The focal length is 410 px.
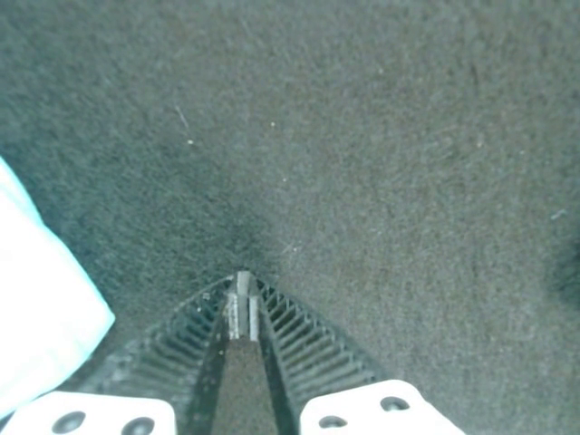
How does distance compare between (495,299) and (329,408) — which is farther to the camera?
(495,299)

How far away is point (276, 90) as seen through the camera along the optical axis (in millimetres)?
146

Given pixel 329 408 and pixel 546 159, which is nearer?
pixel 329 408

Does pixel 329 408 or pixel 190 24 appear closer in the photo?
pixel 329 408

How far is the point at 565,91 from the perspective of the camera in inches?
5.61

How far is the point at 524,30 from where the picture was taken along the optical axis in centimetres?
14.0

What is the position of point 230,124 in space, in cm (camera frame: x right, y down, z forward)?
(-2.2, -3.3, 14.8)

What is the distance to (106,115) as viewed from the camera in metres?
0.149

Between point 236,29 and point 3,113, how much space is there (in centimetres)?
9.2

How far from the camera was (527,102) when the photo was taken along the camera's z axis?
0.144 m

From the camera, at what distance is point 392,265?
157 mm

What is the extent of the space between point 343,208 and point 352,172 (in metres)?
0.014

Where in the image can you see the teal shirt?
(36,309)

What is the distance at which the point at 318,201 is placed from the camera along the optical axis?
15.3 centimetres

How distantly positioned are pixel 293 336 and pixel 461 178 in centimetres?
9.0

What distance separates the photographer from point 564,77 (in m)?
0.142

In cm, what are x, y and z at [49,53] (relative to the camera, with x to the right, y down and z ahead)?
(-8.6, -5.8, 14.7)

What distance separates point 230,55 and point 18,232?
3.58 inches
